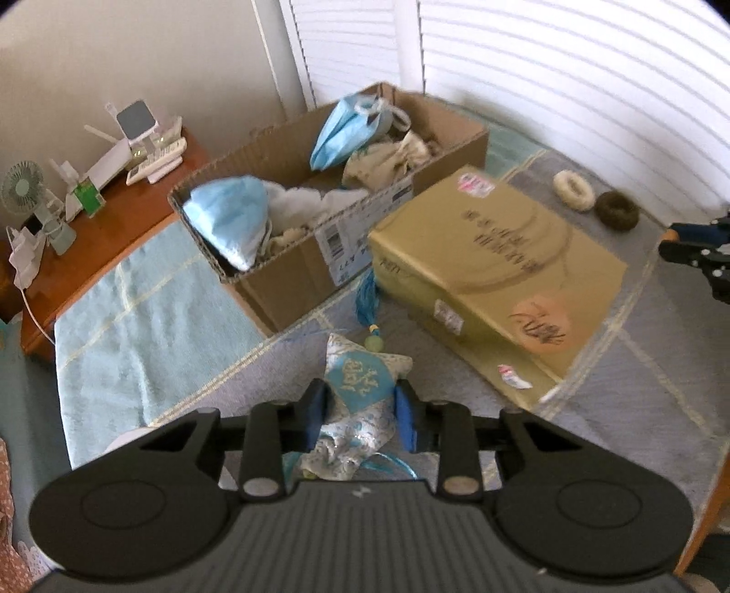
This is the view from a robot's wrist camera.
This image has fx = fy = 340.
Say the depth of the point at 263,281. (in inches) approx. 7.2 inches
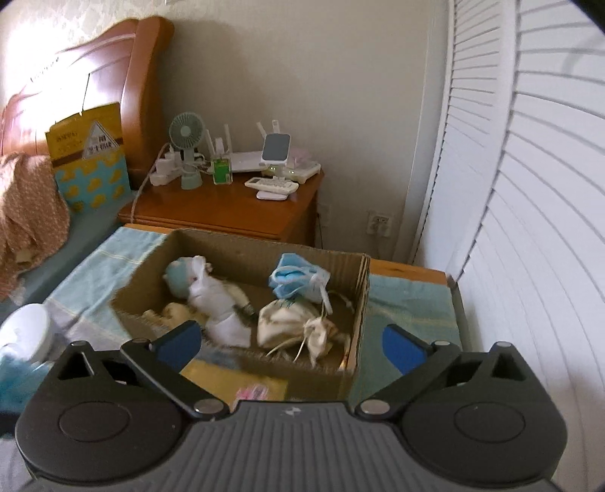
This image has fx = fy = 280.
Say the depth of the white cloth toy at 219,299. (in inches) approx. 10.7 inches
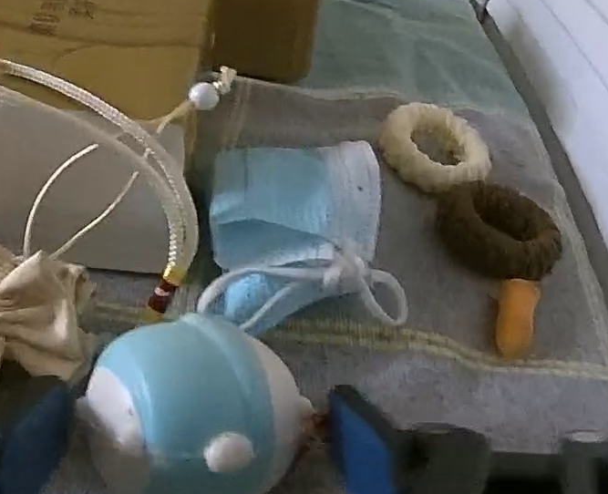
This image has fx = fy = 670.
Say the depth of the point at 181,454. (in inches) approx. 5.0 inches
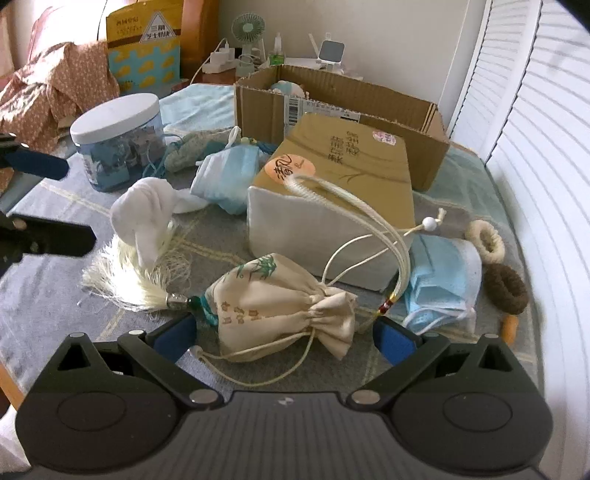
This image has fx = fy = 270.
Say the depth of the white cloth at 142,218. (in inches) approx. 6.4 inches
